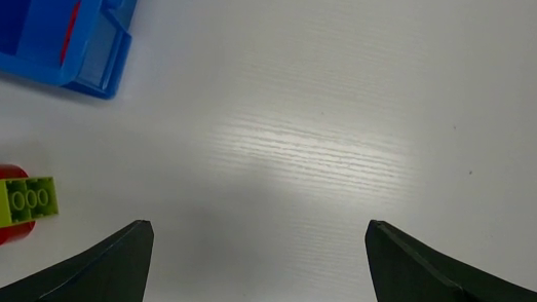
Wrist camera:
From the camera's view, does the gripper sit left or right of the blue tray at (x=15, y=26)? right
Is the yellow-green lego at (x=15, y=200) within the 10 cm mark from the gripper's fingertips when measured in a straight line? No
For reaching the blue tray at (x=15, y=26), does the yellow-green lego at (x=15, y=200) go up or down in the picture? up
